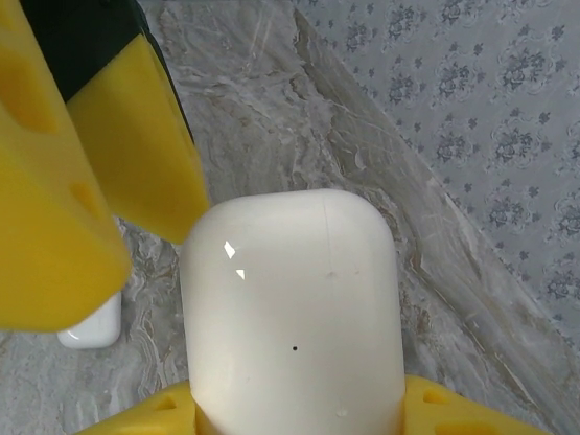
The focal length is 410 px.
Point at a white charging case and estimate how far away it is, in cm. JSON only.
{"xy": [291, 298], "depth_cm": 7.5}
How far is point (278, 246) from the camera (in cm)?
7.6
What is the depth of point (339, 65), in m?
0.637
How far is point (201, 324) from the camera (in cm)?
7.8
